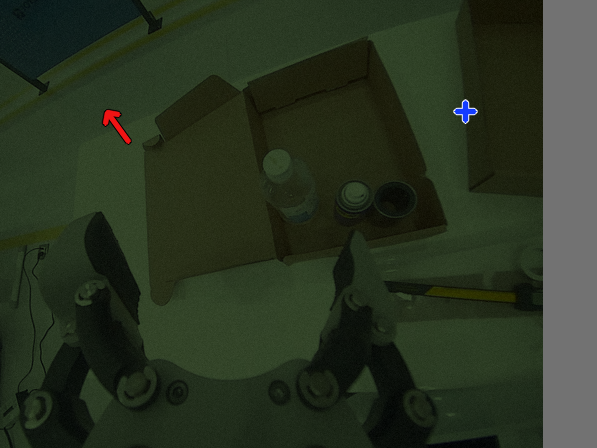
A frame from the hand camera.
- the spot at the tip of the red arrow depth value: 69.1 in
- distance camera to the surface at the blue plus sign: 15.7 in
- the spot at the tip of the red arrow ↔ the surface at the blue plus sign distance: 88.2 in
